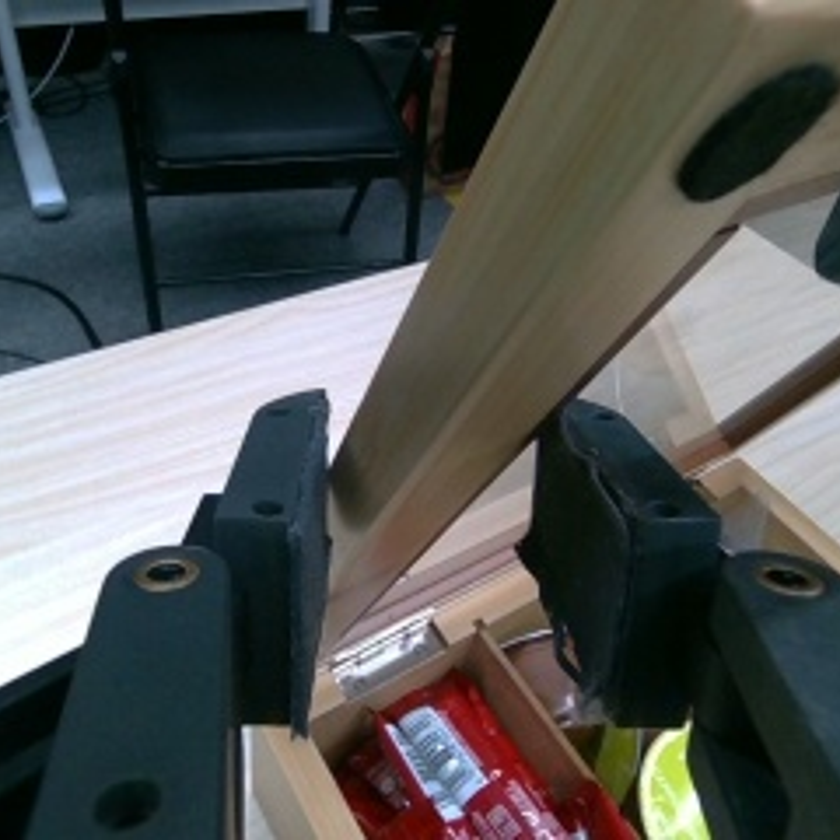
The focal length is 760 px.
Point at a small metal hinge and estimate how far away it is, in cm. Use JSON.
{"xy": [411, 642], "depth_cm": 25.0}
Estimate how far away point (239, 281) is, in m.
1.508
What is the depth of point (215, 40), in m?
1.268
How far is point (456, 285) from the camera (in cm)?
7.3
